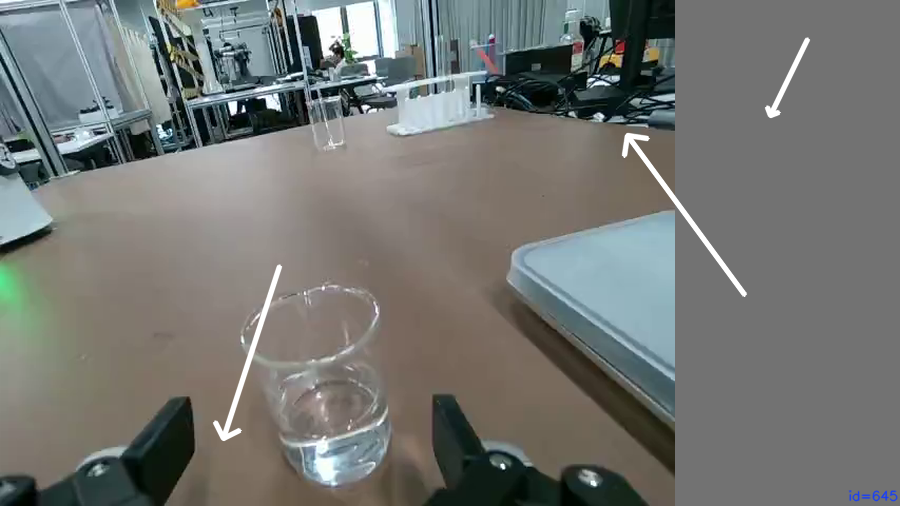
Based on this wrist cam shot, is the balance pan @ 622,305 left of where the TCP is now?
No

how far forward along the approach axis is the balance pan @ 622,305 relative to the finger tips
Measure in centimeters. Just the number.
5

